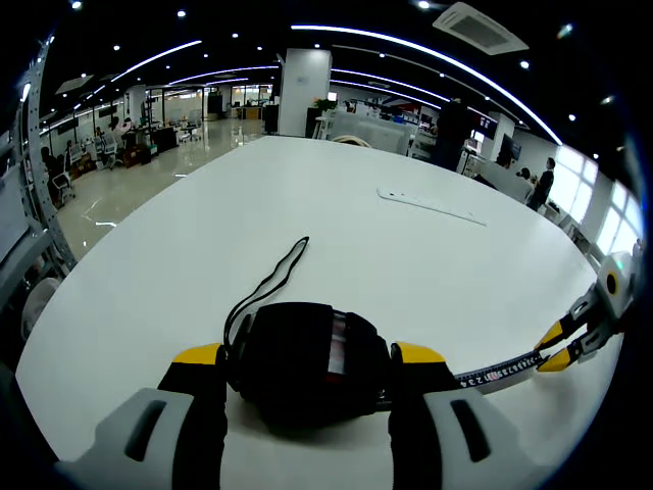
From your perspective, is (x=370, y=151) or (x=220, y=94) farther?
(x=220, y=94)

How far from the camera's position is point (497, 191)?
2.864 feet

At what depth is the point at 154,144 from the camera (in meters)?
3.142

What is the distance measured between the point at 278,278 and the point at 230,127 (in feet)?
19.398

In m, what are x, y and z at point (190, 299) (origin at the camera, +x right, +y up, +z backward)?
(-0.124, -0.051, -0.176)

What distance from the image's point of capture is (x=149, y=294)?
16.8 cm

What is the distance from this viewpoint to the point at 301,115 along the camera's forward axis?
4.516 meters

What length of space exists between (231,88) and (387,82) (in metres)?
4.430

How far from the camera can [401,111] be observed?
15.188ft

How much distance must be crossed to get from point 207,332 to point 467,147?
396.9 cm

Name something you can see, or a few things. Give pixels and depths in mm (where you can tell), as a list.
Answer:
- blade (500, 369)
- white power strip (429, 204): 437 mm
- black tape measure case (307, 359): 71 mm

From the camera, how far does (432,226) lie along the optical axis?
35.7 centimetres

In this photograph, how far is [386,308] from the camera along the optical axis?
0.653 ft

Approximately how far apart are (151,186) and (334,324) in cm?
309.9

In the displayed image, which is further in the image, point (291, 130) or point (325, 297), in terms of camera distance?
point (291, 130)

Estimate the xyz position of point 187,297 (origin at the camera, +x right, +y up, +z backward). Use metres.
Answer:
(-0.128, -0.049, -0.177)

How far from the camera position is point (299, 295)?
0.661ft

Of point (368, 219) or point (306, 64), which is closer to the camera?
point (368, 219)
